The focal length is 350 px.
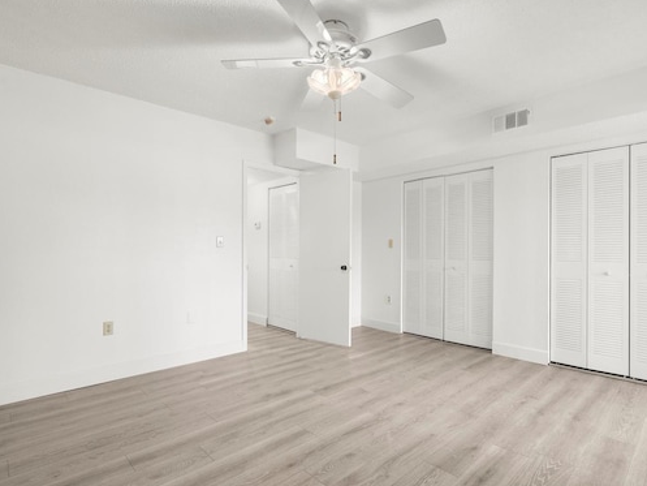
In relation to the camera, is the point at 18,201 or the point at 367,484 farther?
the point at 18,201

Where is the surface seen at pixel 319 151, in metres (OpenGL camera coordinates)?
(-0.04, 1.12, -4.43)

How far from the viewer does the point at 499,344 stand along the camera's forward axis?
3.93 metres

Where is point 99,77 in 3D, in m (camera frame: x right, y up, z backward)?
(-1.83, 1.35, -3.05)

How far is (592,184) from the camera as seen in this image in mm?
3369

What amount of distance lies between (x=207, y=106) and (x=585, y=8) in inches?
122

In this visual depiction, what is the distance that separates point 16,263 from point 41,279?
0.65 feet

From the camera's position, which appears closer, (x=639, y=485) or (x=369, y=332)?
(x=639, y=485)

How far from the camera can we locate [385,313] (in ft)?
17.3

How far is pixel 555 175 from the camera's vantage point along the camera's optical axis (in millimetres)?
3605

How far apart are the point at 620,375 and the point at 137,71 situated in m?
5.00

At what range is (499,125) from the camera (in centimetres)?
342

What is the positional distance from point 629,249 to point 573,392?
1.44 meters

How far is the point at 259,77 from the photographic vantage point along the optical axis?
2.95 m

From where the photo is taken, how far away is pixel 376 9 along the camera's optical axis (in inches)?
81.6

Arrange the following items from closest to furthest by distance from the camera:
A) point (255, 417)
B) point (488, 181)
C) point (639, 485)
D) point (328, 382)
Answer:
1. point (639, 485)
2. point (255, 417)
3. point (328, 382)
4. point (488, 181)

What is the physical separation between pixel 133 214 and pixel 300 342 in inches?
96.3

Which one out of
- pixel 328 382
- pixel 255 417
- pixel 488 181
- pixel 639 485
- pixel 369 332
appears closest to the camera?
pixel 639 485

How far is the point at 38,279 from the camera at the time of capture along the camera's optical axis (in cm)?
298

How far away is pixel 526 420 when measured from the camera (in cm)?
239

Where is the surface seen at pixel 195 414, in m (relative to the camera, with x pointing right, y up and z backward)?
(-0.92, -1.25, -2.58)

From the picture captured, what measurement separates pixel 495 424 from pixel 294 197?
155 inches

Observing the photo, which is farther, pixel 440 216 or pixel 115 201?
pixel 440 216
